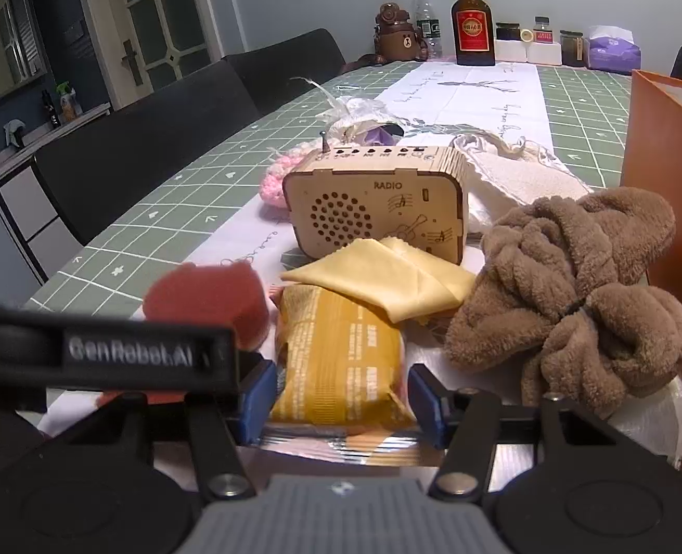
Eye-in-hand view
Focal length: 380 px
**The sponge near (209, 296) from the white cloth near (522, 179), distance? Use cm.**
about 23.9 cm

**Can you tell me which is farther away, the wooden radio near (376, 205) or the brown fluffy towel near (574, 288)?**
the wooden radio

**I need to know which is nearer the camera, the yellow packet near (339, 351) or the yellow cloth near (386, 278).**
the yellow packet

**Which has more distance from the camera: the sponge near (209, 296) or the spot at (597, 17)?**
the spot at (597, 17)

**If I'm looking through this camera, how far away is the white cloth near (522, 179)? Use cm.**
about 27.4 cm

